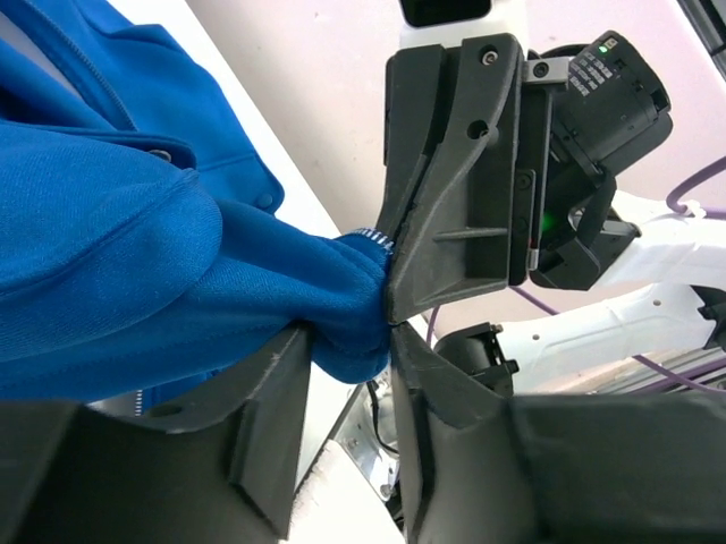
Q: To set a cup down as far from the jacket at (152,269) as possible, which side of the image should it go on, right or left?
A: right
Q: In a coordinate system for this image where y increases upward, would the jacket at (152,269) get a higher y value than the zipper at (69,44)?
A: no
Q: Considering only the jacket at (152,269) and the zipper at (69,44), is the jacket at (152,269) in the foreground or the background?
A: the foreground
